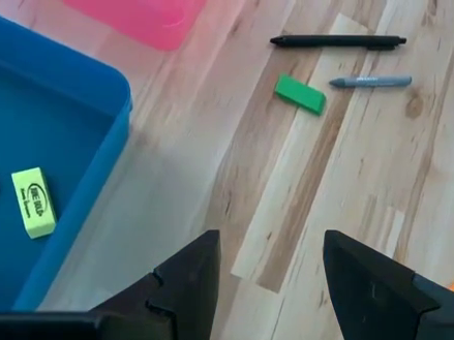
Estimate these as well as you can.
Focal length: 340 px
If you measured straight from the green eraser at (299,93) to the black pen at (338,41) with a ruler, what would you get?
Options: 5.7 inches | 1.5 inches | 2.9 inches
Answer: 2.9 inches
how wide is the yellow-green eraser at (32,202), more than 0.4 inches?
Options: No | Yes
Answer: Yes
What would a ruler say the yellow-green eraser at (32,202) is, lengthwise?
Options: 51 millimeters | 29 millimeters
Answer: 51 millimeters
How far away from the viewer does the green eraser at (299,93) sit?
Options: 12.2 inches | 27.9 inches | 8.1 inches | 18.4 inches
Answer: 12.2 inches
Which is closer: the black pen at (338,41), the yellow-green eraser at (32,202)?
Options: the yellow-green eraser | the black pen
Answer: the yellow-green eraser
